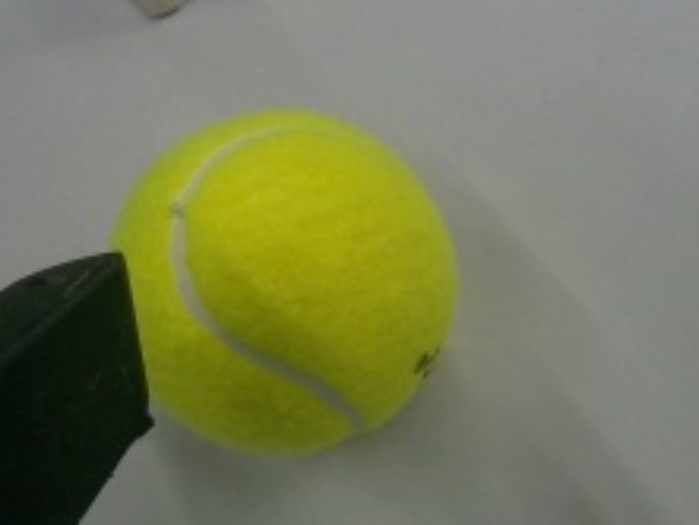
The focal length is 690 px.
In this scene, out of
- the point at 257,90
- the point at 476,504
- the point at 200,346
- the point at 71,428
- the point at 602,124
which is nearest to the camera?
the point at 71,428

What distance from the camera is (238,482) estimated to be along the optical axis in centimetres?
15.6

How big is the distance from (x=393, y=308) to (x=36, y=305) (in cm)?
5.5

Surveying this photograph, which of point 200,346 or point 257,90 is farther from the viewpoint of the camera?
point 257,90

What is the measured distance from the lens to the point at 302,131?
0.12 metres

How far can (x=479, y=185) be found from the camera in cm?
18.7

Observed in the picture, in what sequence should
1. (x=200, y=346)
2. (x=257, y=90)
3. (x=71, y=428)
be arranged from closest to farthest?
(x=71, y=428) < (x=200, y=346) < (x=257, y=90)

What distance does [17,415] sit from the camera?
0.07m

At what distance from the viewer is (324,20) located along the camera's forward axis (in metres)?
0.23

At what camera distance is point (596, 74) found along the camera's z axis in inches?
7.94

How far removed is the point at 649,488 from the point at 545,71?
126mm

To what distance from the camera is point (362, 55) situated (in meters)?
0.22

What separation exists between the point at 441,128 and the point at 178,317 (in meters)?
0.11

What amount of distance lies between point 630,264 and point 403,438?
0.234 feet

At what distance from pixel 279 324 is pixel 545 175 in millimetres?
106

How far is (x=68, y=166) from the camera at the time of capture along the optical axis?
218 millimetres

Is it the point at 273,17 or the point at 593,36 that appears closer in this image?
the point at 593,36

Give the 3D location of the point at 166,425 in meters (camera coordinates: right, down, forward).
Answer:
(-0.043, 0.039, 0.166)

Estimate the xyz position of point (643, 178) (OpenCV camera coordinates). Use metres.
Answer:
(0.080, -0.023, 0.179)

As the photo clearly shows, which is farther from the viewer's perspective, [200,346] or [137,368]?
[200,346]

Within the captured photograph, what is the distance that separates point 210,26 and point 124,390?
0.18 m

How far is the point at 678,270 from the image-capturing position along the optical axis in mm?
162

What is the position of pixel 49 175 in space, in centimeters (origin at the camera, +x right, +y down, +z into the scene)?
(-8.9, -2.6, 21.8)
